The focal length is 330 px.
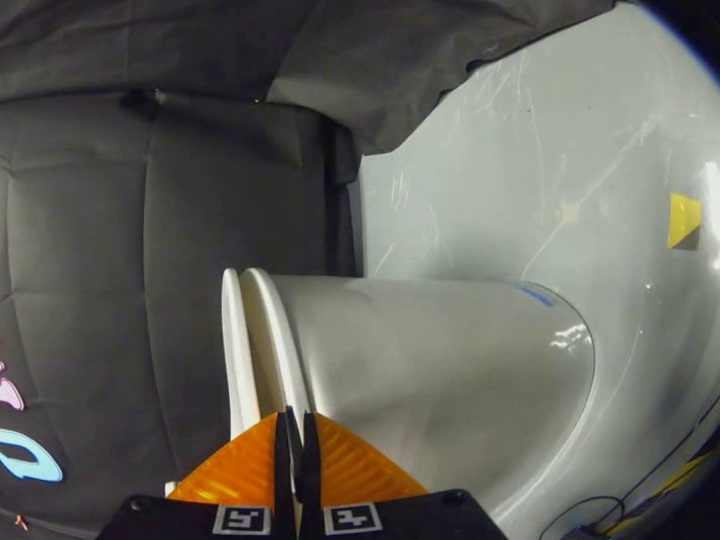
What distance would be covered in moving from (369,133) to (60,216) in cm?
69.7

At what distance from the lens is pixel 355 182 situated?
2.603 feet

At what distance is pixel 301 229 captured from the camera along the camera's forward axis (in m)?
0.74

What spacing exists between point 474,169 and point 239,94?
1.796 feet

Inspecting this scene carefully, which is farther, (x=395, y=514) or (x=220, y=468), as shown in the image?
(x=220, y=468)

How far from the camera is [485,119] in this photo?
387 mm

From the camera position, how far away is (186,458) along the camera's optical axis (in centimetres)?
69.5

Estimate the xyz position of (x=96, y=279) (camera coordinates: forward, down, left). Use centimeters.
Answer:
(53.9, 1.7, 54.1)

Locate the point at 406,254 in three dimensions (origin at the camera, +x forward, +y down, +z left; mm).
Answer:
(595, -31, -85)

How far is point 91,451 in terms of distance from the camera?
56.4cm

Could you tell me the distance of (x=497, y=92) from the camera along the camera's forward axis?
1.160 feet

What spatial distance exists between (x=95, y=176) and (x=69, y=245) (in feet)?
0.59

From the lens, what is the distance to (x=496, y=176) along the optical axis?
15.20 inches

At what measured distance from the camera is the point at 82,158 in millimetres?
486

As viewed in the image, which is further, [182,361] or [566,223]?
[182,361]

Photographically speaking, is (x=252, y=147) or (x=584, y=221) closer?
(x=584, y=221)

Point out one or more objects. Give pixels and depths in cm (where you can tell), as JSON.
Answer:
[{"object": "seat", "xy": [272, 351]}, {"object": "black booth cloth", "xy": [127, 238], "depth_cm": 56.0}, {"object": "yellow marker", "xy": [684, 219]}]

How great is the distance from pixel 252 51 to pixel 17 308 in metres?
0.81
